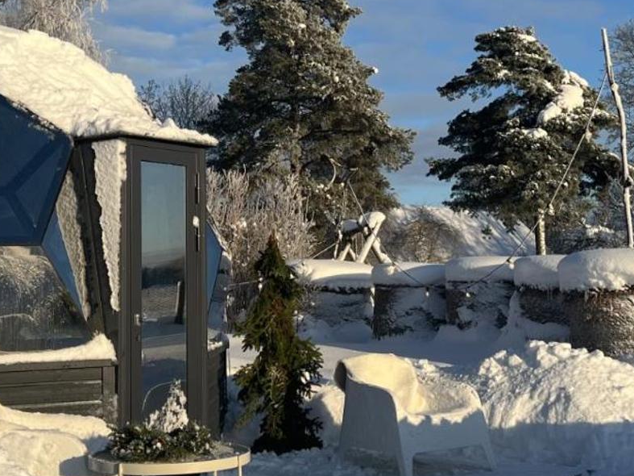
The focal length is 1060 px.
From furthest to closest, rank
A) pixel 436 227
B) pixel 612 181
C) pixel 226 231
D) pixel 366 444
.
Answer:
1. pixel 436 227
2. pixel 612 181
3. pixel 226 231
4. pixel 366 444

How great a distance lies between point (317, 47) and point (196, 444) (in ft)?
68.3

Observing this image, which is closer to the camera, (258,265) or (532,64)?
(258,265)

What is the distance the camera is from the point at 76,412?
6.63 m

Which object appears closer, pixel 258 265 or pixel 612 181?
pixel 258 265

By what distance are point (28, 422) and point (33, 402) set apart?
0.46 m

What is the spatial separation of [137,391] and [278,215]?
12.2 meters

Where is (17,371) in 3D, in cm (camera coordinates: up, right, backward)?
(-81, -184, -652)

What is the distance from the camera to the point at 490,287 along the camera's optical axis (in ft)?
45.6

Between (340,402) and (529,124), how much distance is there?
52.1 ft

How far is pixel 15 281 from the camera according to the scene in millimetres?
6622

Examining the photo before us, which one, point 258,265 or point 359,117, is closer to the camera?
point 258,265

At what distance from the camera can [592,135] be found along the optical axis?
919 inches

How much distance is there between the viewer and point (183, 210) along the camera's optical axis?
7.34m

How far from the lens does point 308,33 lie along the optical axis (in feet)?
83.5

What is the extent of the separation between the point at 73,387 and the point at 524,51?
18.6 meters

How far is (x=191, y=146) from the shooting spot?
7410 mm

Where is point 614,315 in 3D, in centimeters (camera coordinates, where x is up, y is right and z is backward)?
(-81, 311, -1116)

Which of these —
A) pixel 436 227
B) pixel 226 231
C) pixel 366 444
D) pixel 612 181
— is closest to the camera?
pixel 366 444

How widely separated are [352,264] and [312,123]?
29.3ft

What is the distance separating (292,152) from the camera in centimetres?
2521

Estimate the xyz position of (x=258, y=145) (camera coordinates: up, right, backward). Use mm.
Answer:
(2209, -1385, -25198)

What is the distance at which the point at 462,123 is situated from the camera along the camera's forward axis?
24159 millimetres
